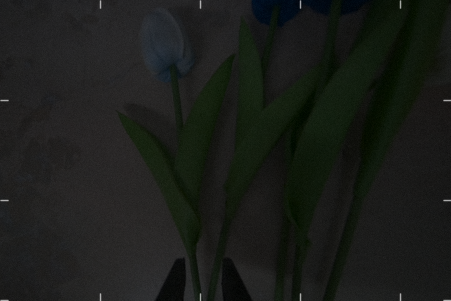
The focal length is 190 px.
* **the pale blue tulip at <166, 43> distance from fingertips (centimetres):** 13.7
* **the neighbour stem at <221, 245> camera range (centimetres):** 12.4
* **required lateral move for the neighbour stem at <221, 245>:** right
